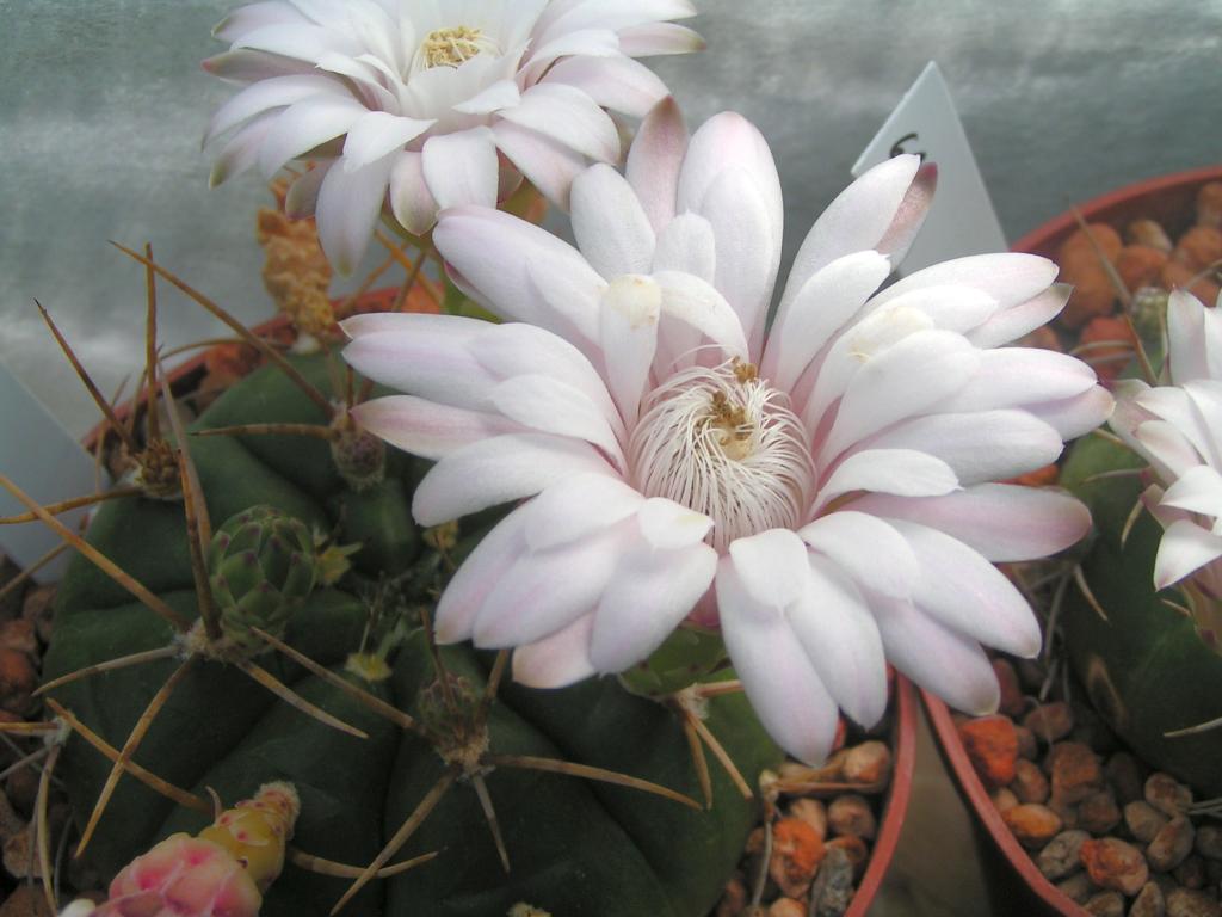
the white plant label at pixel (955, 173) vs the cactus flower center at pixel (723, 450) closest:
the cactus flower center
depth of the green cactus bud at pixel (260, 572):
14 cm
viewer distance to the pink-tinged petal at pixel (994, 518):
13 cm
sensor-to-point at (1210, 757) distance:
17 cm
